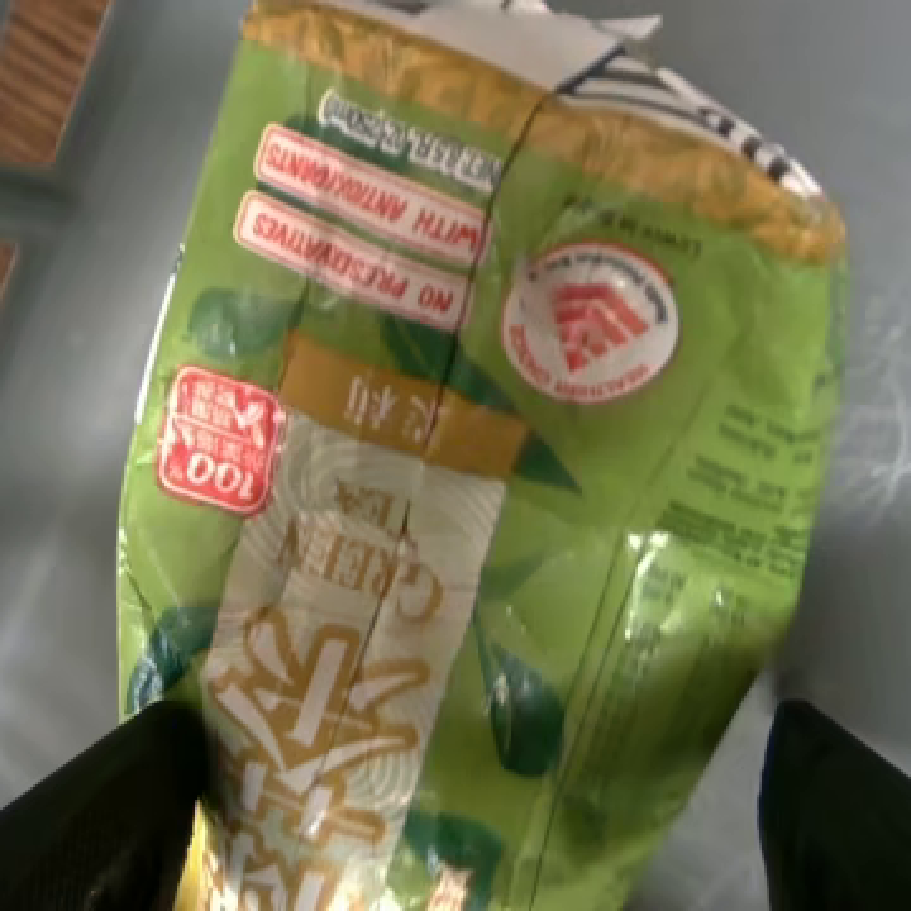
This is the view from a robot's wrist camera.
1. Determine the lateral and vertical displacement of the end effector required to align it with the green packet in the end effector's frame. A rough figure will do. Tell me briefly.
You'd go 0.00 metres right and 0.04 metres up.
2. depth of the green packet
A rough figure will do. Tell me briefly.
Approximately 0.08 metres.
